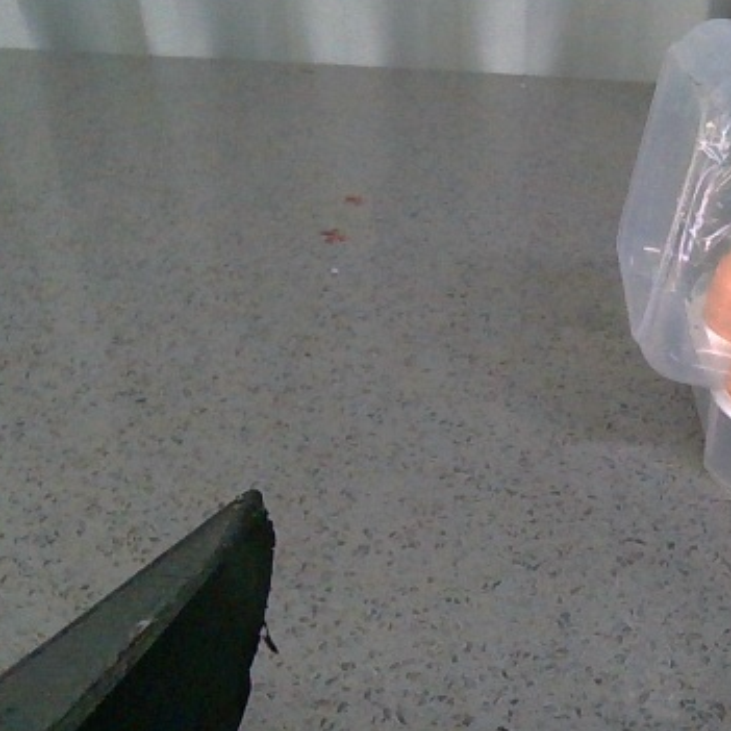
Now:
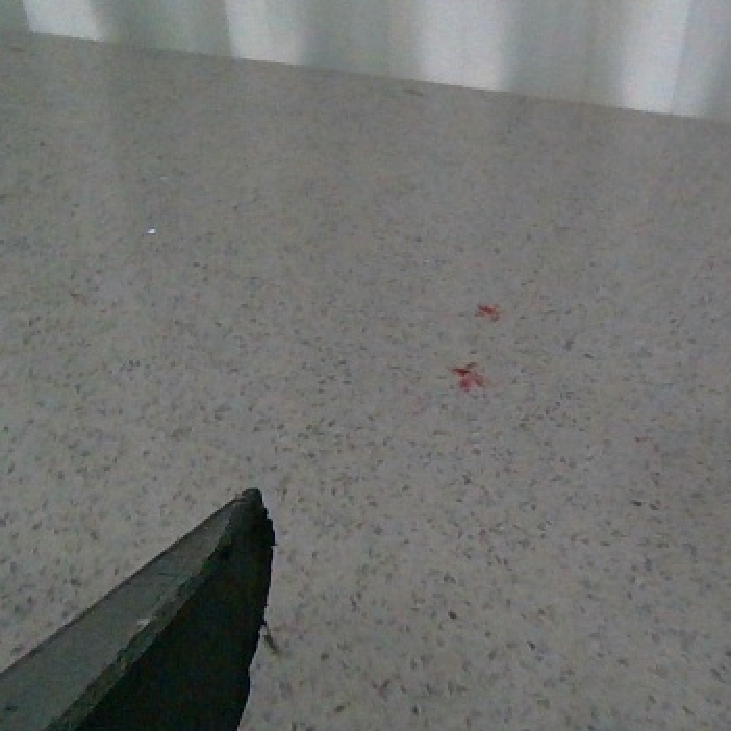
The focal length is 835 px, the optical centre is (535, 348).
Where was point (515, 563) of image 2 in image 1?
[350, 337]
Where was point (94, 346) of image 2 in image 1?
[39, 239]
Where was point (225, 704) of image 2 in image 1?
on the gripper
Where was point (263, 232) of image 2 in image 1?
[174, 167]
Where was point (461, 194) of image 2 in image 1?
[340, 137]
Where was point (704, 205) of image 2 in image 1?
[542, 135]
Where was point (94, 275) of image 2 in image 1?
[37, 199]
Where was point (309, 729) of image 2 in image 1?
[196, 418]
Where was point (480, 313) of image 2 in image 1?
[344, 207]
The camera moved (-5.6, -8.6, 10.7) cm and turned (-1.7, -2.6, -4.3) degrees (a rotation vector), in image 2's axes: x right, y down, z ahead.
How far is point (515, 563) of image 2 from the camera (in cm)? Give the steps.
In image 1: (350, 337)
Lens distortion: small
Without the rotation = (350, 337) rotated by (1.7, 2.6, 4.3) degrees = (391, 300)
Parallax in y = 300 − 563 = -263 px
Pixels from centre = 300 − 348 = -48 px
Depth = (focal length × move down − pixels from centre × move ahead) ÷ parallax = (835 × (-8.6) − (-48) × 10.7) ÷ (-263) = (-7181 − (-513.6)) ÷ (-263) = -6667.4 ÷ (-263) = 25.4 cm
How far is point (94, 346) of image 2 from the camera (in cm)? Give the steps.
In image 1: (39, 239)
Lens distortion: small
Without the rotation = (39, 239) rotated by (1.7, 2.6, 4.3) degrees = (97, 182)
Parallax in y = 182 − 346 = -164 px
Pixels from centre = 182 − 348 = -166 px
Depth = (focal length × move down − pixels from centre × move ahead) ÷ parallax = (835 × (-8.6) − (-166) × 10.7) ÷ (-164) = (-7181 − (-1776.2)) ÷ (-164) = -5404.8 ÷ (-164) = 33.0 cm
